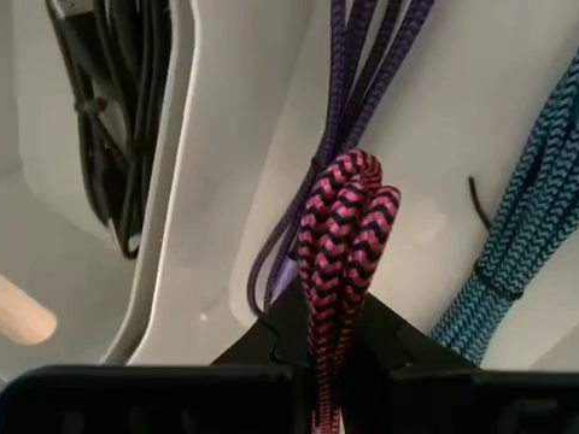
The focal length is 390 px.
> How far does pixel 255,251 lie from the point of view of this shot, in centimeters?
17.2 cm
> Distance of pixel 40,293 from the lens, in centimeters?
18.4 cm
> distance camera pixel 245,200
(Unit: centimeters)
15.5 cm
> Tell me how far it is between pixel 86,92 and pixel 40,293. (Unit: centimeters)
9.8 cm
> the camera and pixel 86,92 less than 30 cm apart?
Yes
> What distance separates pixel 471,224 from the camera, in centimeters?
13.1 cm
